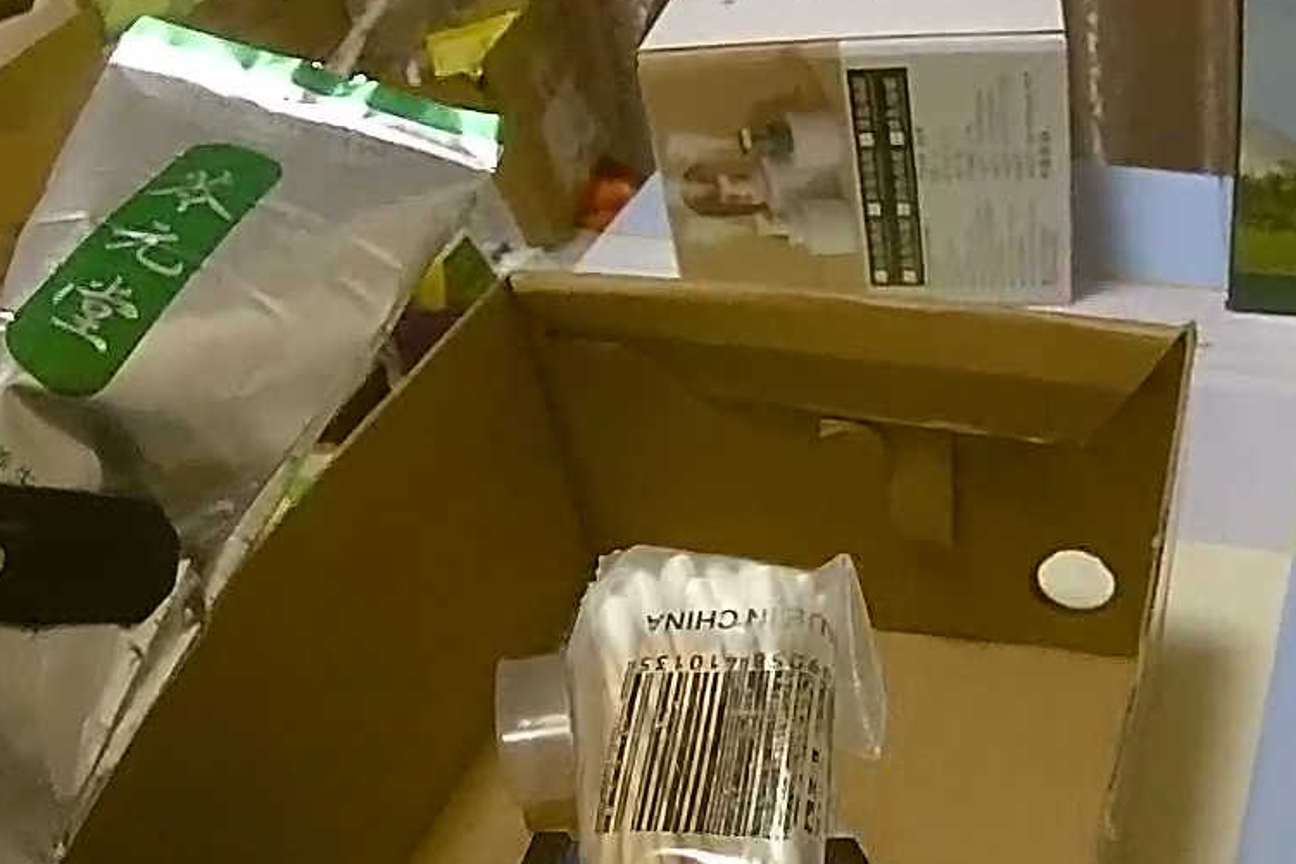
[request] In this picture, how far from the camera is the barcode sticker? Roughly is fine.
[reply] 5 inches
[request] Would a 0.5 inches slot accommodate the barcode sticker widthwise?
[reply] no
